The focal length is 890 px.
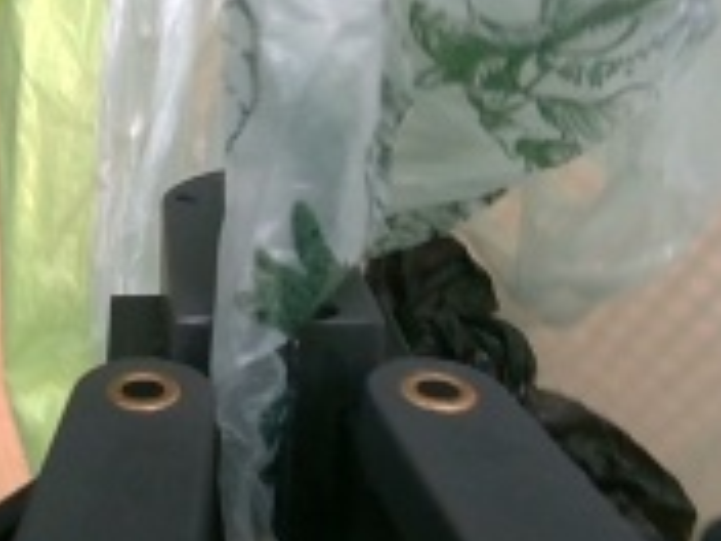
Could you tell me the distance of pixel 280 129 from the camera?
78 millimetres

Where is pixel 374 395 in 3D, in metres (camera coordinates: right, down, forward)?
(0.001, 0.010, 0.074)

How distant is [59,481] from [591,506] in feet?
0.115

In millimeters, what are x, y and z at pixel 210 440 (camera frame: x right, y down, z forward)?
(-11, 12, 65)

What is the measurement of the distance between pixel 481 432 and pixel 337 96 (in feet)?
0.098

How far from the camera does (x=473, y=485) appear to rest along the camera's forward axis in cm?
6.5

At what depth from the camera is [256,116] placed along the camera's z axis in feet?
0.257

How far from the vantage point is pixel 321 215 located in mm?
80

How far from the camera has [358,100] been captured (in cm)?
7.9

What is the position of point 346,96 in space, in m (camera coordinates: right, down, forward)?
(-0.001, -0.015, 0.079)

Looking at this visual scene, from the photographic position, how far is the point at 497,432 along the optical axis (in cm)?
7.2

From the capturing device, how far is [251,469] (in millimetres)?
82

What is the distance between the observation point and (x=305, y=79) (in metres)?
0.078

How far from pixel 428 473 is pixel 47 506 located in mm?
26

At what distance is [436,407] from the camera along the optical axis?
74mm
